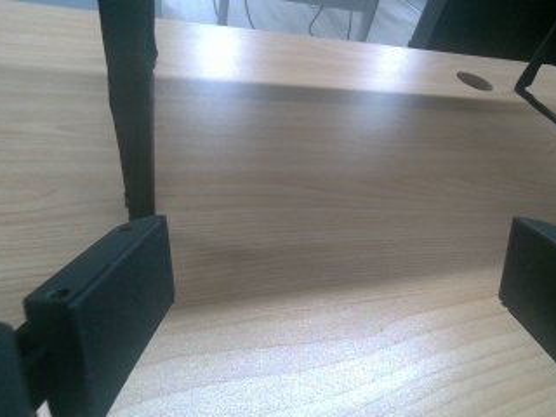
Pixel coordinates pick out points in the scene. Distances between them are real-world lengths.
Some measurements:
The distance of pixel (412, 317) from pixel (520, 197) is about 17.5 centimeters.
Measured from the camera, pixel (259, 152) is 27.8 centimeters away.
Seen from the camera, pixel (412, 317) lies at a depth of 19.2 centimeters.
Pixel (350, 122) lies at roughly 33.5 centimeters from the camera.
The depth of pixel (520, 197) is 29.3 centimeters.
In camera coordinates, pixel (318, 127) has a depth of 31.9 centimeters.
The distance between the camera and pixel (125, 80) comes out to 12.8 centimeters.
